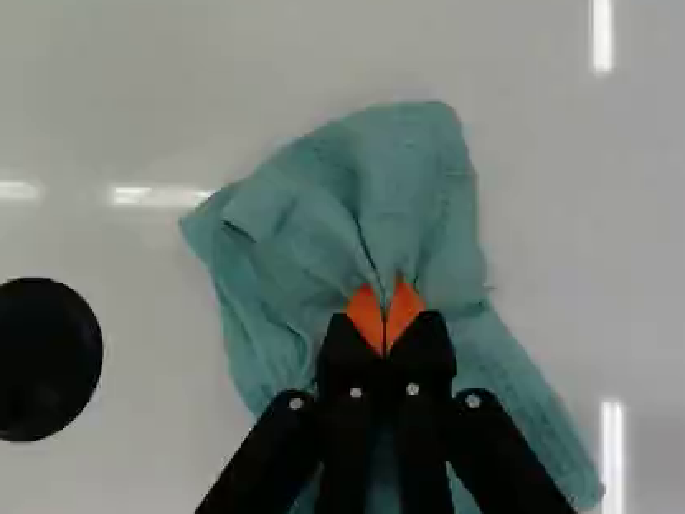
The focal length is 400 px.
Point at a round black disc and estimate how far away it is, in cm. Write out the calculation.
Location: (28, 359)
Edge pixels: (28, 278), (28, 442)
Span in the image = 442 - 278 = 164 px
Real span ≈ 9.0 cm
Distance = focal length * real span / span in the image = 400 * 9.0 / 164 = 22.0 cm
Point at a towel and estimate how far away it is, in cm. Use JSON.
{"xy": [400, 176], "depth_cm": 20.8}
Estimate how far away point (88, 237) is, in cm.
22.6
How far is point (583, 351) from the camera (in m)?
0.215
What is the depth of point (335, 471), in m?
0.103
